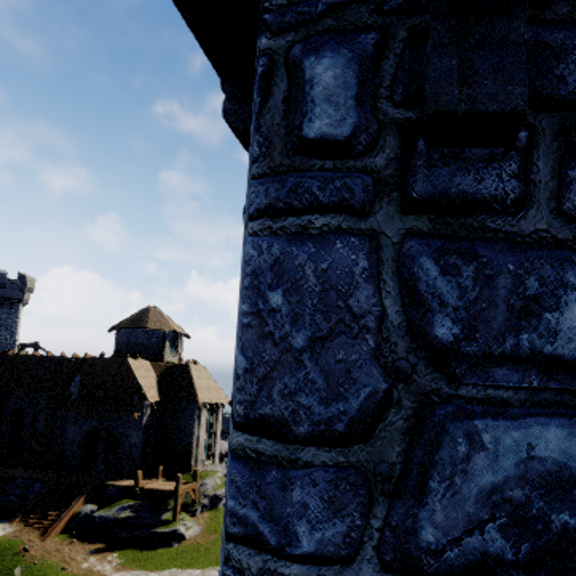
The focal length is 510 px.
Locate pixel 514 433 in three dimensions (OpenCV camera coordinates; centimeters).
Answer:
(76, 48, 158)

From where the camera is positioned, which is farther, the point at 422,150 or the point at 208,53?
the point at 208,53

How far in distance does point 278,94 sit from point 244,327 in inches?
35.8

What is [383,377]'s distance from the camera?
5.64ft

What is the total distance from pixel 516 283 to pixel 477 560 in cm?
94

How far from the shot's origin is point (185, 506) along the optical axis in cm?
3777

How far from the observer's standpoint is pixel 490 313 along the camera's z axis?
1674 mm

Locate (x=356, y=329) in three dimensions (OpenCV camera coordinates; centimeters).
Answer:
(25, 15, 177)

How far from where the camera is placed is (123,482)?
3733cm

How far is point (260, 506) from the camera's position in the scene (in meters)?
1.79

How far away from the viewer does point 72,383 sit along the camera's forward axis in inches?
1646

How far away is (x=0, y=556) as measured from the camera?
29.9 m

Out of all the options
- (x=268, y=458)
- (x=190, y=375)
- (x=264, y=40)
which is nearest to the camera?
(x=268, y=458)

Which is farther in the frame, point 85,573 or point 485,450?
point 85,573

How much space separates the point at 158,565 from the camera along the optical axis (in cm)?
3143

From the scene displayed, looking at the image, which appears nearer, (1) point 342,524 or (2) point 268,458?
(1) point 342,524

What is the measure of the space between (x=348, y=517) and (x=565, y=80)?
5.56 feet

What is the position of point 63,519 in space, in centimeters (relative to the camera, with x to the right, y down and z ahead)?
(-1430, 1500, 3345)

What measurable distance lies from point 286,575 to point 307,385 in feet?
2.16

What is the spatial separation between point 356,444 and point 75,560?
35.5m

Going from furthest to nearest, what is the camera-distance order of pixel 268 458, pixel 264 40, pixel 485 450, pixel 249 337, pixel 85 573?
pixel 85 573 > pixel 264 40 > pixel 249 337 > pixel 268 458 > pixel 485 450

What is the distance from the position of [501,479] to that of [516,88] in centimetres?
126

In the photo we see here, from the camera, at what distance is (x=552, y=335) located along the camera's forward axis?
1.61 meters
